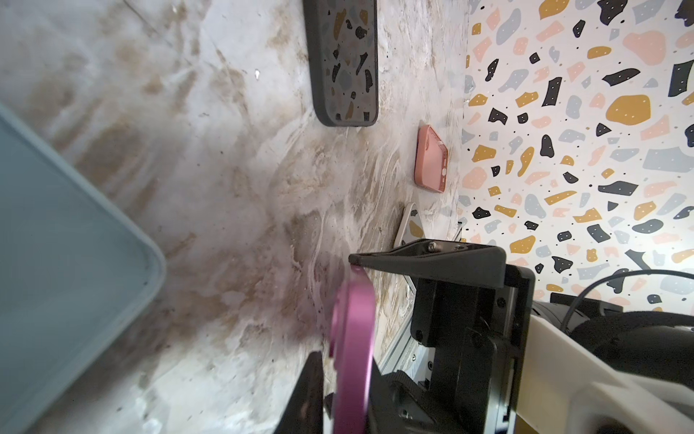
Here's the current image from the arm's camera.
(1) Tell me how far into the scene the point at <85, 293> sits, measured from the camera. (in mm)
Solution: about 78 mm
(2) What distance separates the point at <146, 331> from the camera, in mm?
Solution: about 93 mm
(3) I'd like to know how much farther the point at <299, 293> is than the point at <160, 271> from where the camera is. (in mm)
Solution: about 68 mm
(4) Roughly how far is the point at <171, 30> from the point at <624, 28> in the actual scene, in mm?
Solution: about 747 mm
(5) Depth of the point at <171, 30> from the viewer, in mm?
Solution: about 90 mm
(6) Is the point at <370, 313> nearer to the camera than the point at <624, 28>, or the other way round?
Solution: the point at <370, 313>
